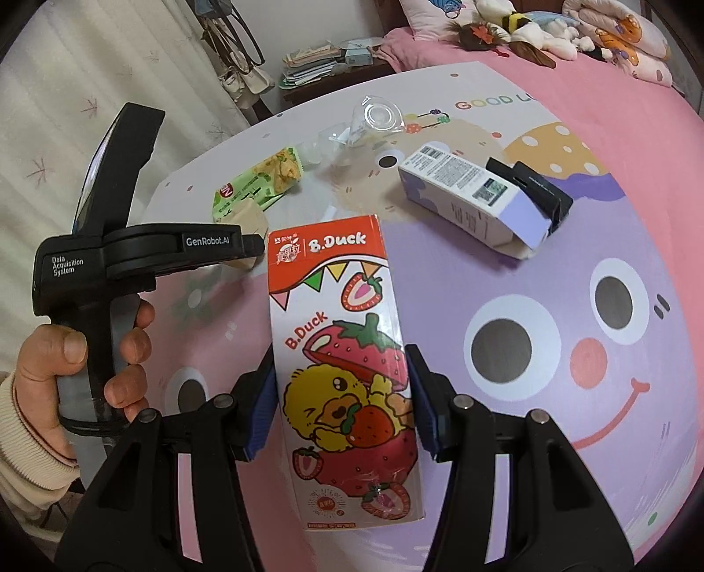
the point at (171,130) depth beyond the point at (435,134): 28 cm
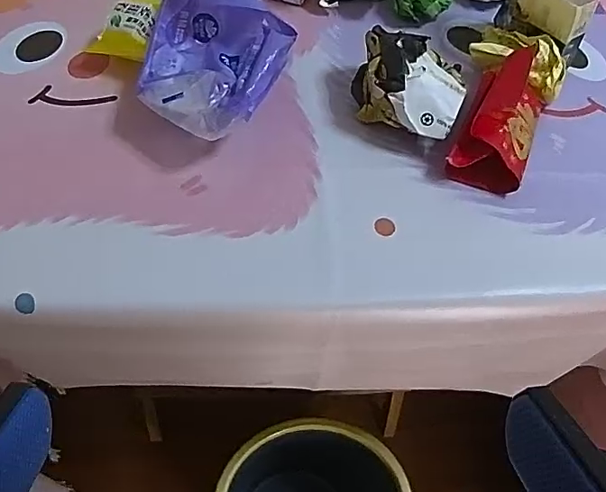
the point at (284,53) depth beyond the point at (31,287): 6 cm
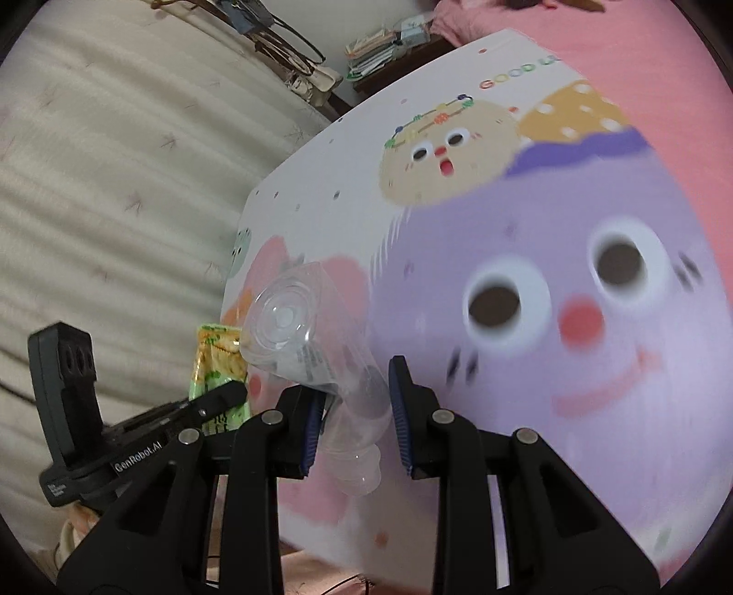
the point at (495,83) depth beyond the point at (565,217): 8 cm
